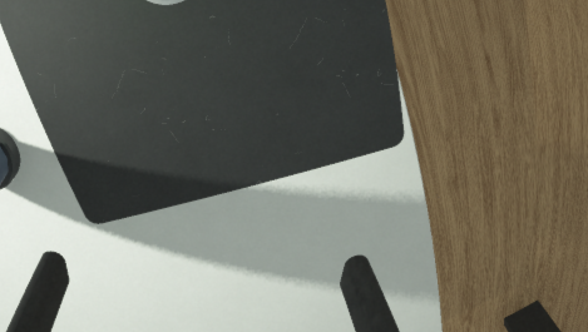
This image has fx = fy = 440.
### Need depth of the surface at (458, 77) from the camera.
~1.479 metres

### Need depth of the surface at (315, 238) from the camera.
~0.617 metres

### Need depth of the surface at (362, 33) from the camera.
~0.495 metres

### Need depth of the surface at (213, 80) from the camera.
~0.487 metres

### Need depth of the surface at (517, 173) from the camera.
~1.735 metres

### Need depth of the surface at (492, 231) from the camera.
~1.855 metres

